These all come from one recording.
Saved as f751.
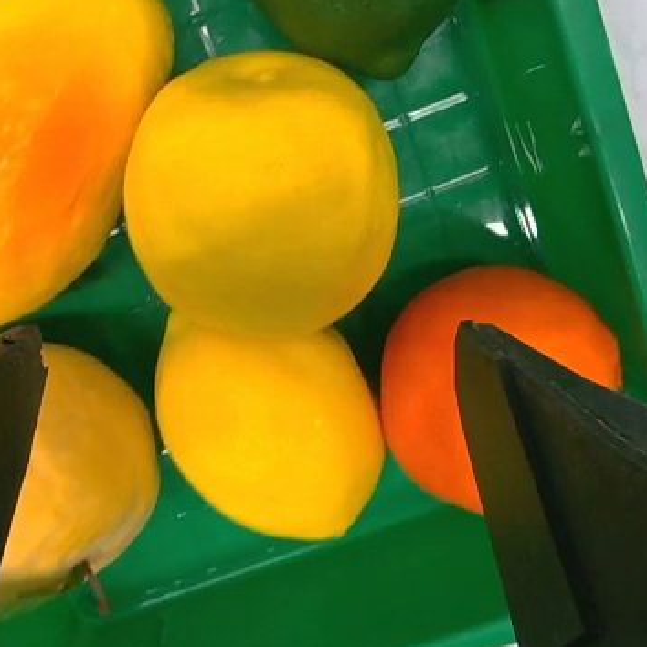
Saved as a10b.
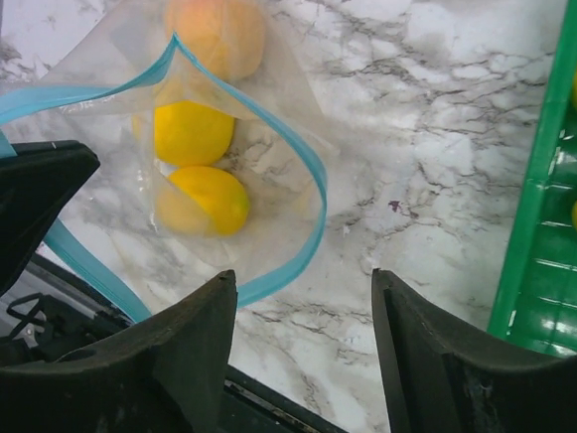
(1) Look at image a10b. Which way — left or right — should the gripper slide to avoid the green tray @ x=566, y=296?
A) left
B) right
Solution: A) left
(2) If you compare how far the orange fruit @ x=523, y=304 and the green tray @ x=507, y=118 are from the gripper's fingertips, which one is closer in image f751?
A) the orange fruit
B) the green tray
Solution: A) the orange fruit
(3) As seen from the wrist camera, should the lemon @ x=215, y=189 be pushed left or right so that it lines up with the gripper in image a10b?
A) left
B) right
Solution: B) right
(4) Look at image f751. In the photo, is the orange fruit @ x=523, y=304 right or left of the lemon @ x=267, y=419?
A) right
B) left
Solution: A) right
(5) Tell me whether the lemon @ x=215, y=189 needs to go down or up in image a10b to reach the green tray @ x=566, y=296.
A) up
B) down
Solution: B) down
